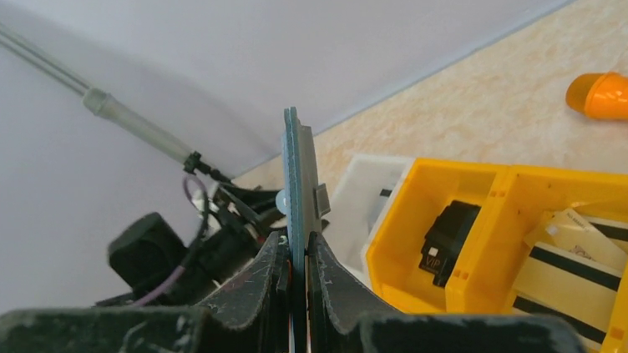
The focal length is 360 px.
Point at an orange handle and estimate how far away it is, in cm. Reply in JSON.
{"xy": [606, 95], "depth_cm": 36.3}
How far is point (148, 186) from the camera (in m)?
0.94
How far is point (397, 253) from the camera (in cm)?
44.7
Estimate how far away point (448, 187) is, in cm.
45.1
